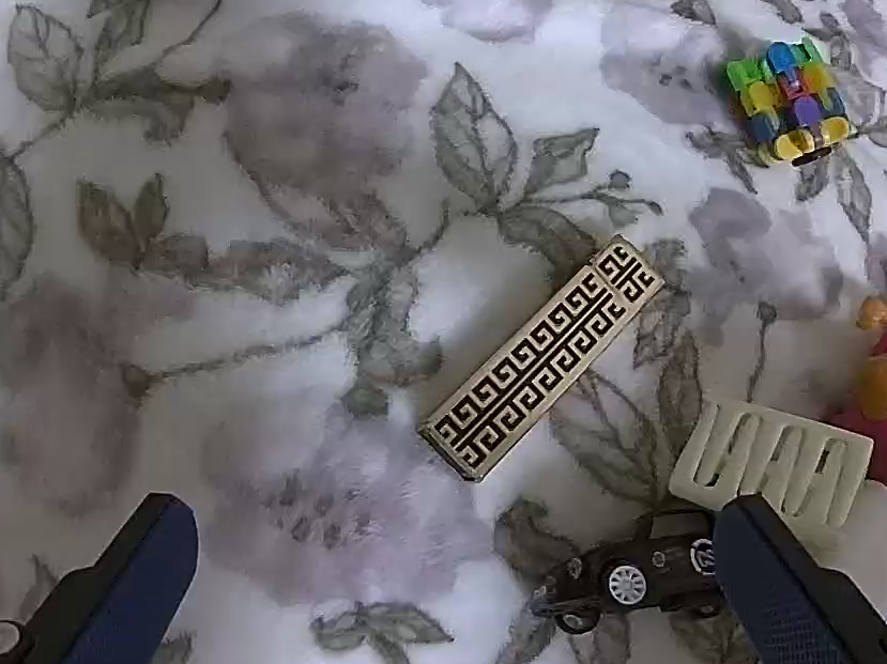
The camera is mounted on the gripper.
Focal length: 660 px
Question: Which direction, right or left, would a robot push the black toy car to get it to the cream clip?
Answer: right

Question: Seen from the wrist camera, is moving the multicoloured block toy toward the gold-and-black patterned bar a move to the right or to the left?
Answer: left

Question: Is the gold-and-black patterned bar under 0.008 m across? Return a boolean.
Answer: False

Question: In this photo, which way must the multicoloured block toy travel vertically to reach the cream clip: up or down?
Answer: down

